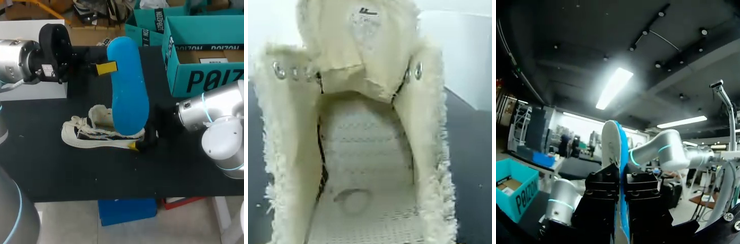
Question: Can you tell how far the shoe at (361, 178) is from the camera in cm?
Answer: 16.1 cm

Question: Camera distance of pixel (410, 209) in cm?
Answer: 13.5 cm

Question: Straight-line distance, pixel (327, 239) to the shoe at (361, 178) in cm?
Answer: 5.6 cm

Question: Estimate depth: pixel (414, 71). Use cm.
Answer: 13.2 cm

